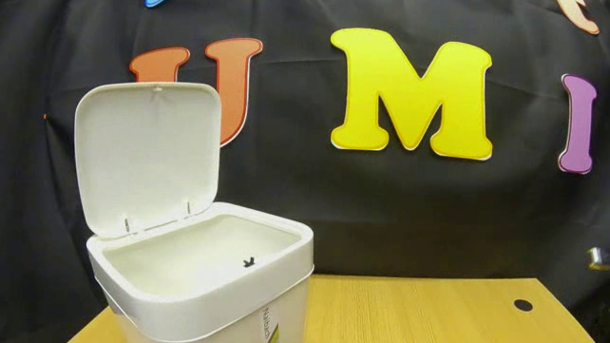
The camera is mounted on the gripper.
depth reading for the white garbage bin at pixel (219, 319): 7.6 in
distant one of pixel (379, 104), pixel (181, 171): Pixel (379, 104)
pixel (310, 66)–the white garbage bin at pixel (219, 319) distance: 21.2 in
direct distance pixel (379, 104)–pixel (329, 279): 17.7 in
